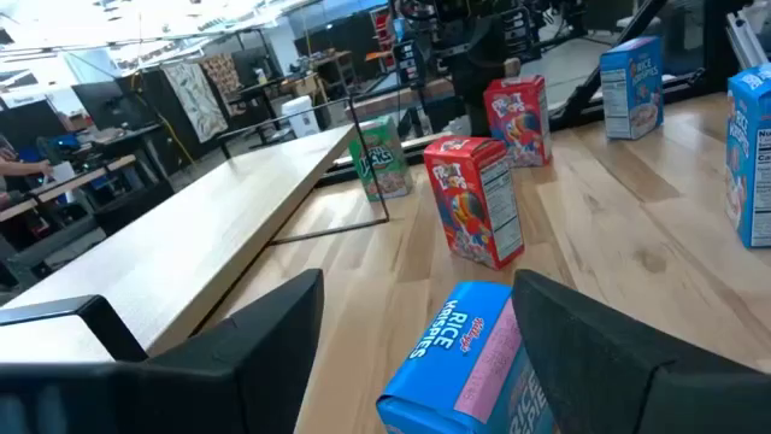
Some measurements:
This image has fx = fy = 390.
Question: To hold on to the blue box at (630, 62) for as long as possible while panning, which way should the camera go, right or left? Answer in JSON.
Answer: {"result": "right"}

Question: If this photo were mirrored left to right, would the blue box at (630, 62) end up on the right half? Answer in JSON.
Answer: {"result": "no"}

